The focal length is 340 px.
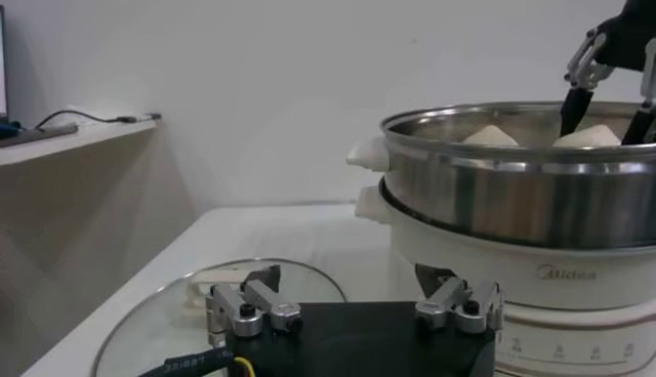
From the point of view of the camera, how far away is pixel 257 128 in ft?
2.37

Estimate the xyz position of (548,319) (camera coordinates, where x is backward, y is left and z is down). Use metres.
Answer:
(-0.260, -0.170, 0.099)

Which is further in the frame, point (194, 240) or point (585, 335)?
point (194, 240)

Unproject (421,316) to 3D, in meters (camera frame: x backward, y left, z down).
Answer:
(-0.156, -0.042, 0.058)

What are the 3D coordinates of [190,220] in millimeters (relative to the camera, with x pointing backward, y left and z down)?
(-807, 339, 70)

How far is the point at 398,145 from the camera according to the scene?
30.9 centimetres

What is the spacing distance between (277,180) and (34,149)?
41.3 centimetres

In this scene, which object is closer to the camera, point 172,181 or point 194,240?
point 194,240

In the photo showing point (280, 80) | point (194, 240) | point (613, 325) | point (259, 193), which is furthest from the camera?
point (259, 193)

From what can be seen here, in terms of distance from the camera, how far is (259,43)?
0.67 metres

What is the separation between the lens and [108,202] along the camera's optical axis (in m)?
0.81

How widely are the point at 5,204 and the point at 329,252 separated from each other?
866mm

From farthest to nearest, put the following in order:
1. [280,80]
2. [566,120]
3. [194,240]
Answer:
[280,80] > [194,240] > [566,120]

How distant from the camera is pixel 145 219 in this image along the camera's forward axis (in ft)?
2.68

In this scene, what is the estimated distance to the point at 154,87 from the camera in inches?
28.23

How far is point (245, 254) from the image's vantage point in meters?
0.57

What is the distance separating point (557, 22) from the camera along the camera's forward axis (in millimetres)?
594

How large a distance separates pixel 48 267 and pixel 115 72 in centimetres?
57.2

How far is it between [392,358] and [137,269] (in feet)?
3.00

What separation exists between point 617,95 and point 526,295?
1.927 ft

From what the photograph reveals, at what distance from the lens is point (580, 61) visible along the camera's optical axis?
340 millimetres

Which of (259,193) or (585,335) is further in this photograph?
(259,193)

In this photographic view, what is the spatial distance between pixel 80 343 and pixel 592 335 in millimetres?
520
